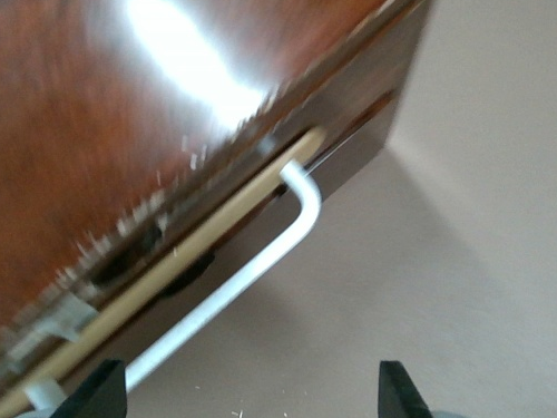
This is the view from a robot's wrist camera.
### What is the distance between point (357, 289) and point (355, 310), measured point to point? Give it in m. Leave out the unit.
0.017

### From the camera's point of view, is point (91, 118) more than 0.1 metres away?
yep

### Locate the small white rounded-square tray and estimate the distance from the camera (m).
not in view

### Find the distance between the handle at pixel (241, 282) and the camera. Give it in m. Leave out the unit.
0.204

